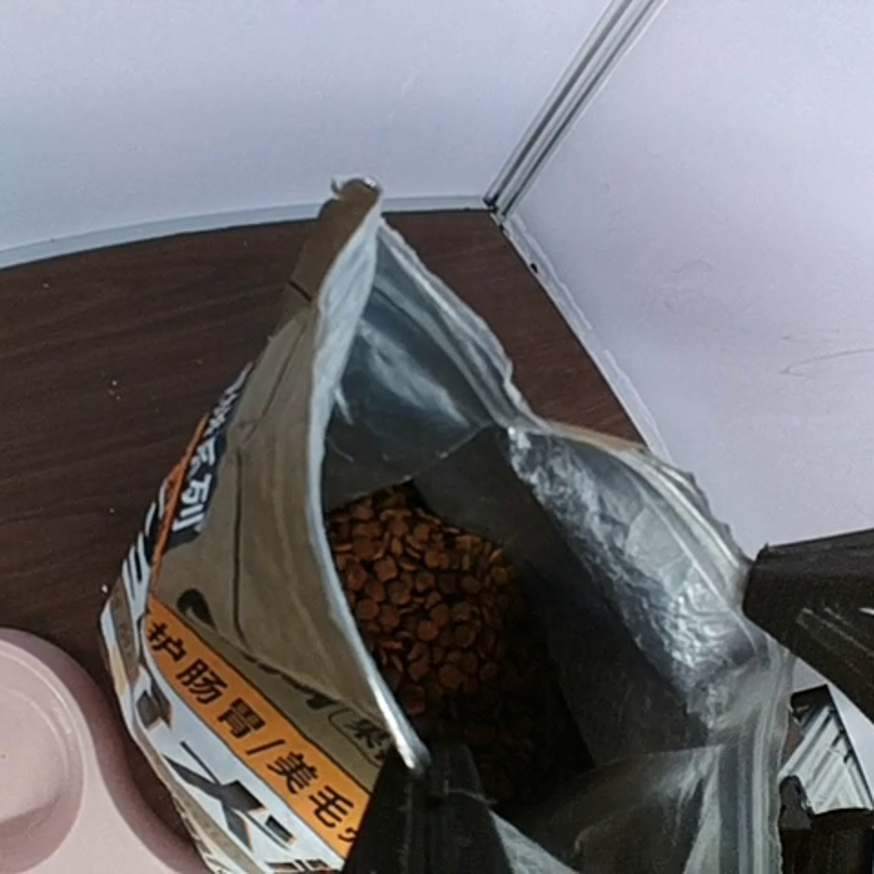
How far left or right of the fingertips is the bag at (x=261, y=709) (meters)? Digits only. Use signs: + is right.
-0.036
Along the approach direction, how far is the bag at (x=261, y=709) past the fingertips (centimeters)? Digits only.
2.6
